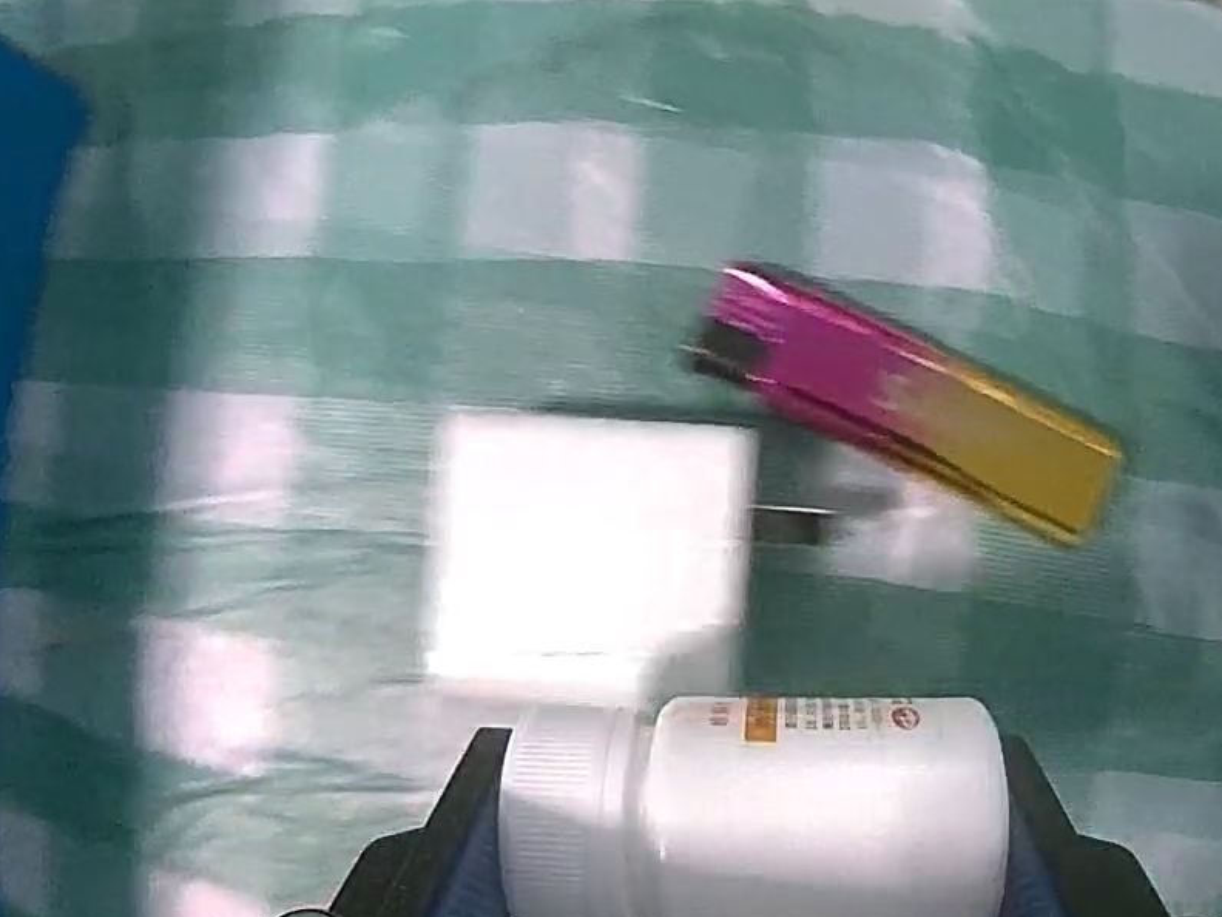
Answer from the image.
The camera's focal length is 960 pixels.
**Question:** Suppose the pink-and-gold lighter were placed in the white pill bottle located at (775, 823)'s spot. Would it appear larger in the camera image than it does now?
A. yes B. no
**Answer:** A. yes

**Question:** To line the white charger plug up vertically with the pink-and-gold lighter in the picture, must the white charger plug slide to the left?
A. yes B. no
**Answer:** B. no

**Question:** Is pulling the pink-and-gold lighter to the left in the photo a way to move it away from the white charger plug?
A. yes B. no
**Answer:** B. no

**Question:** Suppose a radar at the camera lens pinged once. Would the echo off the pink-and-gold lighter arrive before the echo off the white pill bottle located at (775, 823)?
A. yes B. no
**Answer:** B. no

